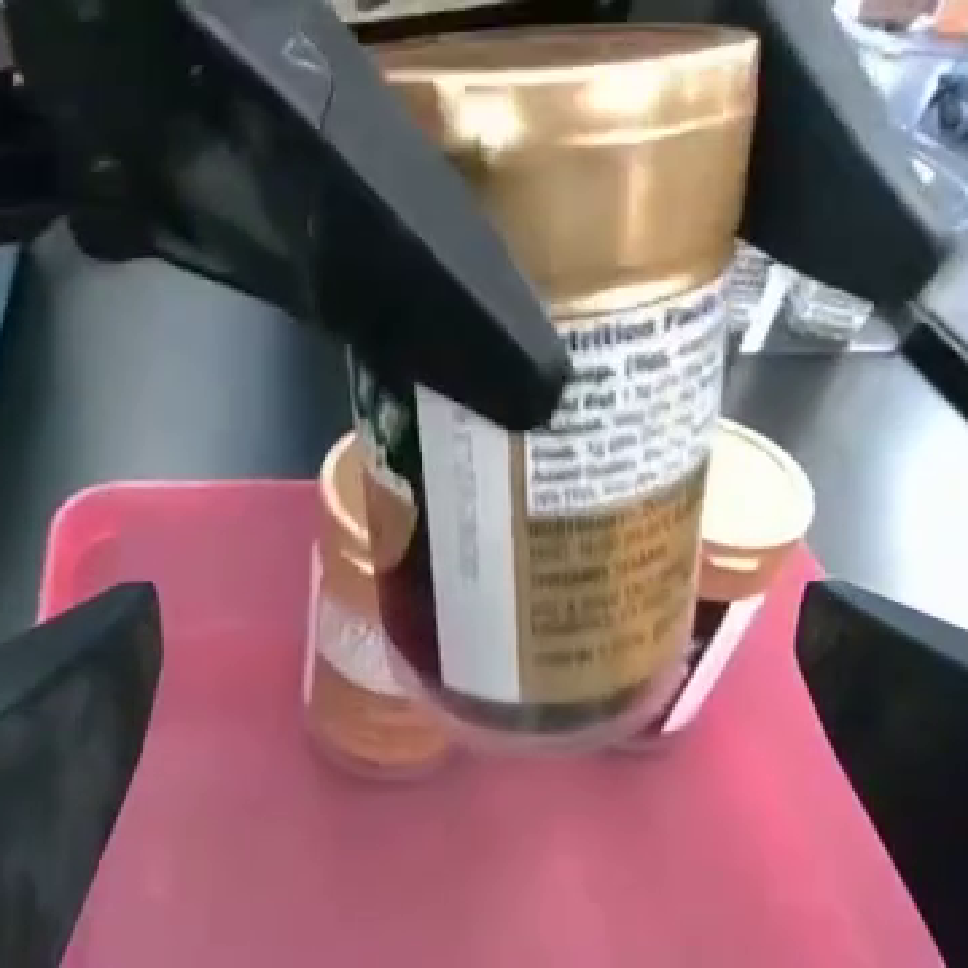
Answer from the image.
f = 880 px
Q1. To get the tool pointing straight at the spice jar at column 598, row 350, which way do I go and by how much? Use centimeters. Roughly is fine.
A1. 1 to the right, 3 up

Q2. What left-right and up-down translation of the end effector aligns it with the lid at column 614, row 168, leaving depth alone? Use centimeters. Roughly is fine.
A2. 1 to the right, 5 up

